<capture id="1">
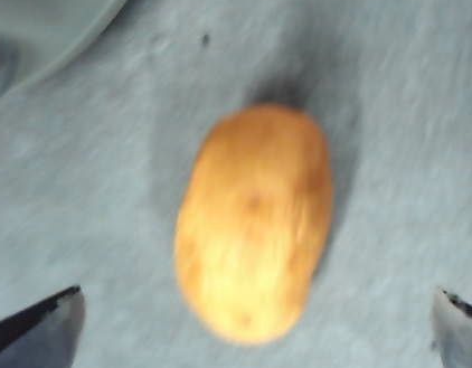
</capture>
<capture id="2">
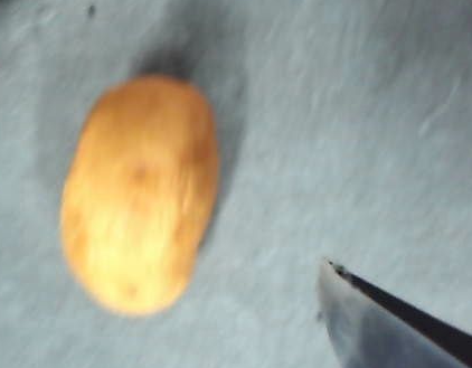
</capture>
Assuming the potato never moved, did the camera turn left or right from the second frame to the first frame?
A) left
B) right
A)
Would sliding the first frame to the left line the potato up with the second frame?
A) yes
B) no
A)
